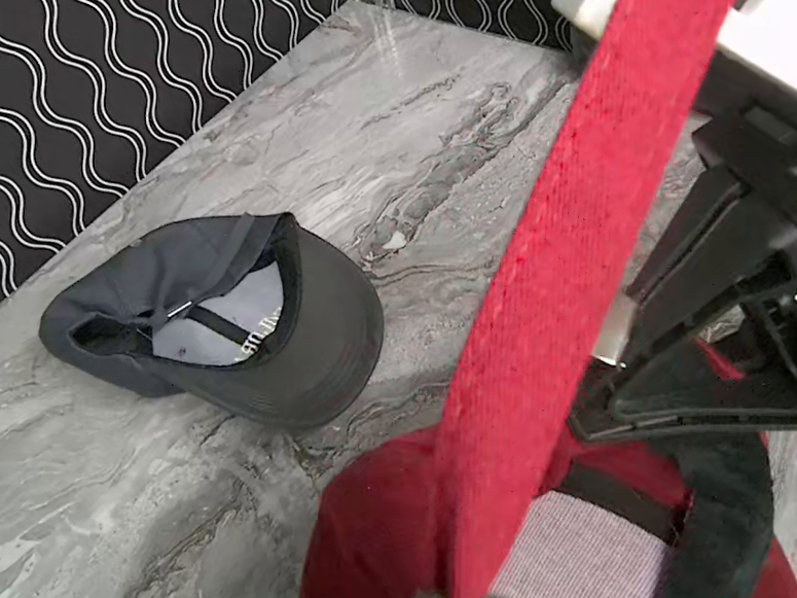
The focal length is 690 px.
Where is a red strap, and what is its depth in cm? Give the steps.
Location: (622, 103)
Opposite edges: (511, 239), (619, 283)
Apparent span = √((619 − 511)² + (283 − 239)²) = 117 px
Physical span ≈ 1.6 cm
Depth = focal length × physical span ÷ apparent span = 690 × 1.6 ÷ 117 = 9.4 cm
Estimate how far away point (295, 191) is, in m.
0.678
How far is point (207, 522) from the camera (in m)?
0.475
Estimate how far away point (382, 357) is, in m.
0.543
